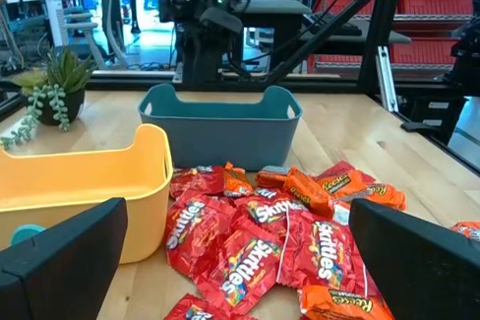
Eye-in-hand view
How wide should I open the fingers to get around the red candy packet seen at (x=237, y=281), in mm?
About 51 mm.
